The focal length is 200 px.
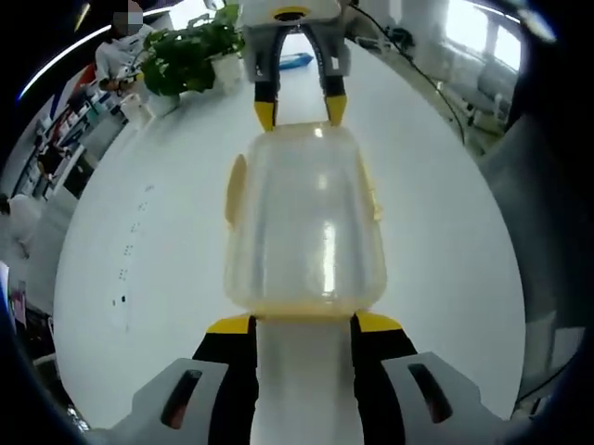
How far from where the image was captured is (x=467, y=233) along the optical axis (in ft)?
0.613

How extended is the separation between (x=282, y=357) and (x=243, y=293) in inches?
2.95

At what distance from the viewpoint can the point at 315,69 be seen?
18.26 inches

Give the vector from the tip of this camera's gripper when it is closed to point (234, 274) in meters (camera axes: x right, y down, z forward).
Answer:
(-0.070, 0.005, 0.071)

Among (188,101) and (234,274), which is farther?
(188,101)

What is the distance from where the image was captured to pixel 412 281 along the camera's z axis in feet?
0.569

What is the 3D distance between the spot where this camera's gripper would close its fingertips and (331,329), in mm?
67

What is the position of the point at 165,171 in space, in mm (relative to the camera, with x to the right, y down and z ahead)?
(-263, -97, 303)

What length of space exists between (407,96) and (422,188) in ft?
0.989

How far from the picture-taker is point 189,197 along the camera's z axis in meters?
0.259

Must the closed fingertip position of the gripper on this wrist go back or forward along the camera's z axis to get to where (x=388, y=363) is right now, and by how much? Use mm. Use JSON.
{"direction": "back", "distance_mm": 70}

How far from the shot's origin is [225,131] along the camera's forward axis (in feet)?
1.092

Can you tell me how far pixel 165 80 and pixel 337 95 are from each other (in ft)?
1.565

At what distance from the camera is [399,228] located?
0.667 feet

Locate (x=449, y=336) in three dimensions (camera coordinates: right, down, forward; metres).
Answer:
(0.155, 0.121, 0.136)

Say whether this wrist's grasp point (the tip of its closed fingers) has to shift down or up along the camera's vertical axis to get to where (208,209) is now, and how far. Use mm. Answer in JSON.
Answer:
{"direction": "up", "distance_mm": 67}

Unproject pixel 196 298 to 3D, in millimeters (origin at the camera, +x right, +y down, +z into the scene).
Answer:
(-120, 86, 187)

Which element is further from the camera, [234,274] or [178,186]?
[178,186]

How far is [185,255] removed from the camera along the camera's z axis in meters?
0.214

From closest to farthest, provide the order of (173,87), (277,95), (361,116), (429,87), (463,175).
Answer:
(277,95) < (463,175) < (361,116) < (173,87) < (429,87)

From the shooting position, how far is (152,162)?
332mm

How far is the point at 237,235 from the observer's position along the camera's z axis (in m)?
0.216

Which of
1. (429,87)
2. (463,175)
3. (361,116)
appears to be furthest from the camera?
(429,87)

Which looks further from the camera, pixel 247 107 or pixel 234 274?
pixel 247 107

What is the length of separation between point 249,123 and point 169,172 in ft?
0.588

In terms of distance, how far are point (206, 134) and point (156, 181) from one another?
0.137m

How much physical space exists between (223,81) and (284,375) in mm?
606
